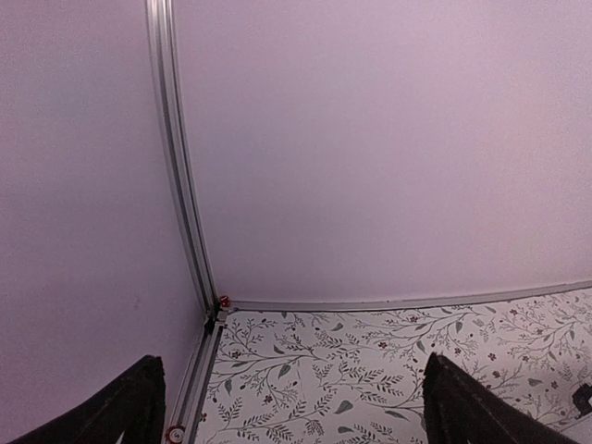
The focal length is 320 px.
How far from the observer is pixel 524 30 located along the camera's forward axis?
35.5cm

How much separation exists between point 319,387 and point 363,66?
49.6 centimetres

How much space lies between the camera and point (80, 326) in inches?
10.43

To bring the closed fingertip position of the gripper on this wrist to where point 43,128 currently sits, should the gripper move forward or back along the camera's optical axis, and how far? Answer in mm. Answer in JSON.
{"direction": "forward", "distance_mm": 120}

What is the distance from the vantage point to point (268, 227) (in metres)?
0.555

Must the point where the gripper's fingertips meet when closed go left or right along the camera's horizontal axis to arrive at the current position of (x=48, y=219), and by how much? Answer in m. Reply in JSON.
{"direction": "left", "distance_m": 0.224}

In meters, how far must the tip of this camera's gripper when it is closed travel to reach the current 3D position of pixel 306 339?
0.477

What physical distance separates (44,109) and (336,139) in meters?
0.392

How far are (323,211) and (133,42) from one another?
15.66 inches

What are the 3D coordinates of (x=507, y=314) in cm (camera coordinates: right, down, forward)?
(45.1, 20.4, 53.7)

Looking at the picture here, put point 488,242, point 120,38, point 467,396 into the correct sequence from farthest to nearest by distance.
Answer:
1. point 488,242
2. point 120,38
3. point 467,396

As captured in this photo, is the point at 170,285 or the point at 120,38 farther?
the point at 170,285

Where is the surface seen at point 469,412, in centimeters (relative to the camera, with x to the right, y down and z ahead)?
(4.6, 5.0, 6.2)

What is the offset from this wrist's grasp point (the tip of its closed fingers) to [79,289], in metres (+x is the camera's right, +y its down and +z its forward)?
(-0.221, 0.022, 0.175)

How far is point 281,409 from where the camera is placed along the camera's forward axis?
0.419 meters

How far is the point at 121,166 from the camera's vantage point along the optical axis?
35.0 cm

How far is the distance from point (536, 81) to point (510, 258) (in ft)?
1.196

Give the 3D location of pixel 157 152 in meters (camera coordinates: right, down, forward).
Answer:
(-0.206, -0.100, 0.442)

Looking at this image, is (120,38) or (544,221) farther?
(544,221)

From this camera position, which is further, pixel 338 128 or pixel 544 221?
pixel 544 221

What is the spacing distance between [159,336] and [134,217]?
192 mm

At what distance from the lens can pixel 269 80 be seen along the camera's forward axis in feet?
1.428

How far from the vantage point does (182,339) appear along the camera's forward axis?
1.712 ft

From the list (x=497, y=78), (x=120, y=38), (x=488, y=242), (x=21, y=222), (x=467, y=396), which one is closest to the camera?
(x=467, y=396)

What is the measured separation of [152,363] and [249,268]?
52.1 centimetres

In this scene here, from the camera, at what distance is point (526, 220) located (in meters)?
0.519

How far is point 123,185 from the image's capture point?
1.170ft
